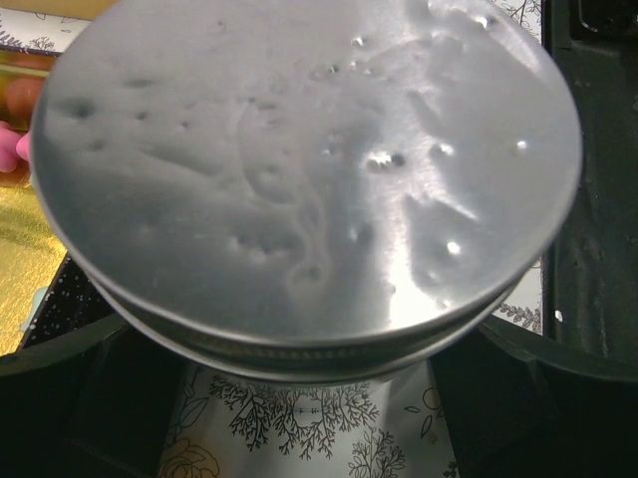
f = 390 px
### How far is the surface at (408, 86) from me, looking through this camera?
approximately 6.5 centimeters

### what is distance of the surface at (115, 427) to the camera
approximately 8.6 centimeters

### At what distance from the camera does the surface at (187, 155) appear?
approximately 5.8 centimeters

